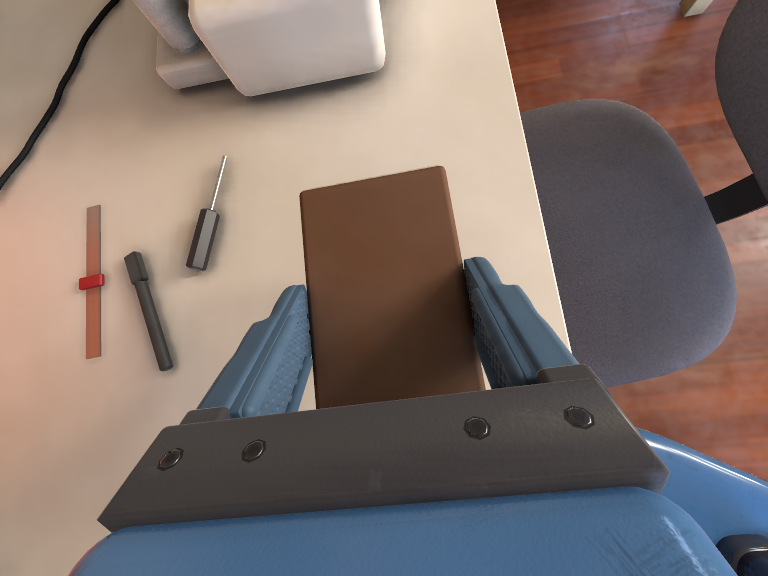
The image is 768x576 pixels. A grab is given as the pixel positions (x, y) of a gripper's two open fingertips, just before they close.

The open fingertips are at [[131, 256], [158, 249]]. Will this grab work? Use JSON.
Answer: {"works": false, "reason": "off_balance"}

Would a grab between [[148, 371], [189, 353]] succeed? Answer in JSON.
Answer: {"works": false, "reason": "off_balance"}

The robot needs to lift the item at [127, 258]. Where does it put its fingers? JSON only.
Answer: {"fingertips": [[138, 317], [167, 302]]}

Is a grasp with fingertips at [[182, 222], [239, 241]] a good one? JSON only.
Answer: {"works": true}

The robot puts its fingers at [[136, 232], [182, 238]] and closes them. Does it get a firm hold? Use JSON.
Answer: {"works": false, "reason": "misses"}

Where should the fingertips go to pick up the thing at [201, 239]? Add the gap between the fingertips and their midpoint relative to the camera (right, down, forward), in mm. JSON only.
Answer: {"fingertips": [[180, 231], [242, 227]], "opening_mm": 62, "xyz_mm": [-159, -54, 287]}

